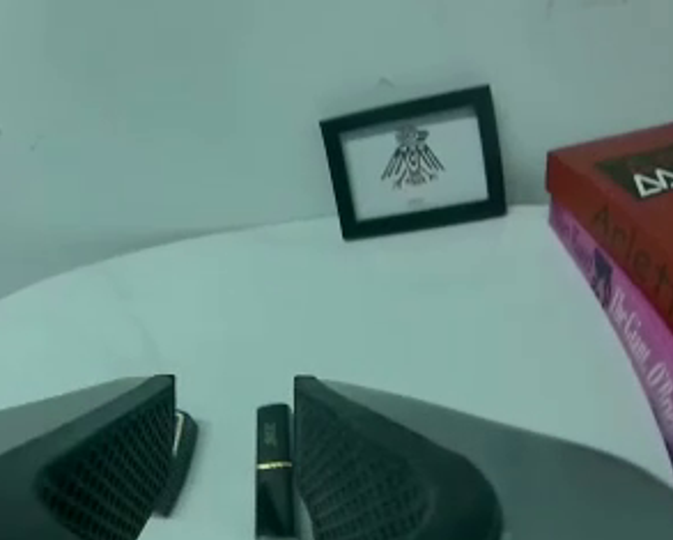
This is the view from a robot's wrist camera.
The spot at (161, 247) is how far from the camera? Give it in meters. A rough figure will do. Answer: 0.40 meters
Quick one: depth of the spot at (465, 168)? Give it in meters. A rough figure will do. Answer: 0.31 meters
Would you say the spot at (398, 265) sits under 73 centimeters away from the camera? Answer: Yep
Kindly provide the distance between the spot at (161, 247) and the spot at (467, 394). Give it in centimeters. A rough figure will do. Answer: 37 centimeters
